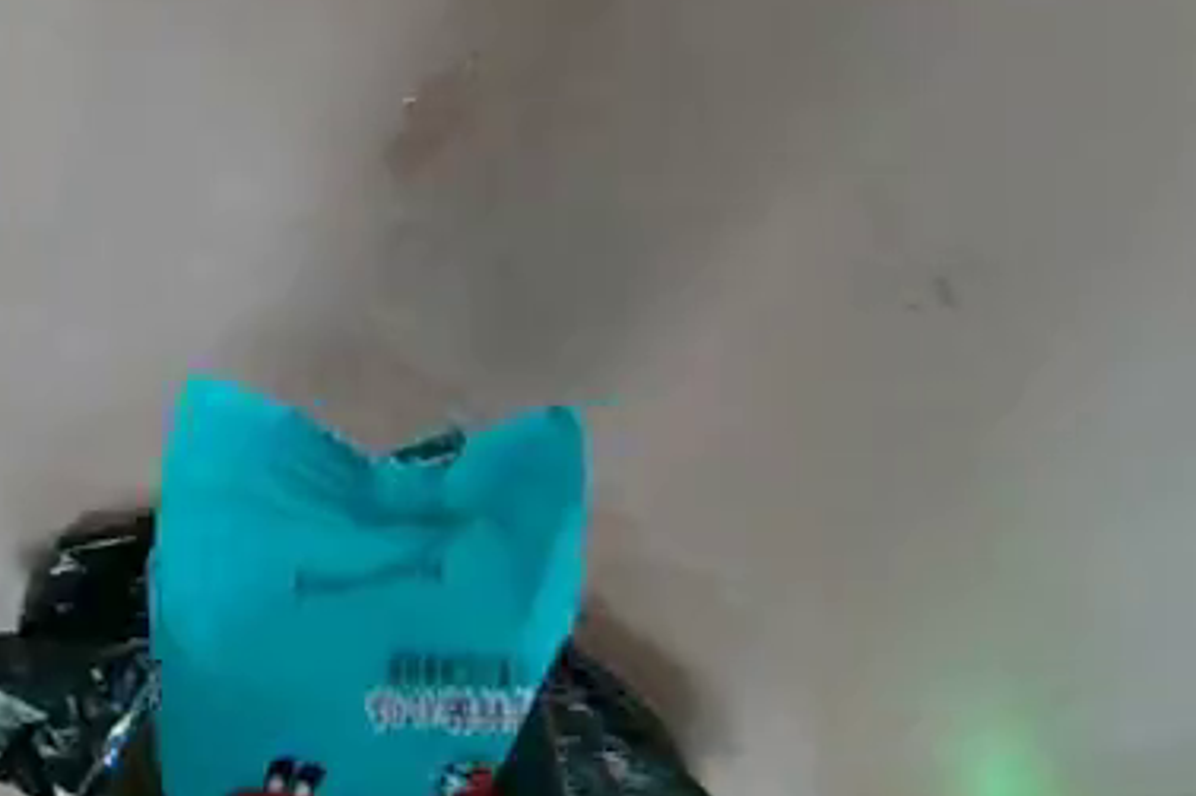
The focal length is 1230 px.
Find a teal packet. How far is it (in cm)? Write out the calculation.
Position in the image: (363, 607)
Edge pixels: (156, 721), (511, 737)
Apparent size = sqrt((511 - 156)^2 + (737 - 721)^2) = 355 px
True size ≈ 3.9 cm
Depth = focal length * true size / apparent size = 1230 * 3.9 / 355 = 13.5 cm
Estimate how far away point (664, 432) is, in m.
0.534
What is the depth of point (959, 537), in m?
0.546
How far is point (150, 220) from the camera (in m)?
0.506
